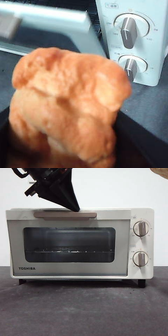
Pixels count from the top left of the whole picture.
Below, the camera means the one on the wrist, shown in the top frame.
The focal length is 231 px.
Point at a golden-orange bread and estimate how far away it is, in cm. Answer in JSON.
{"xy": [69, 102], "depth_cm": 9.5}
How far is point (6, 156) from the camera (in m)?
0.10
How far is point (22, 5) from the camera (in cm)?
25.8
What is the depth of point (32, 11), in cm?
25.0
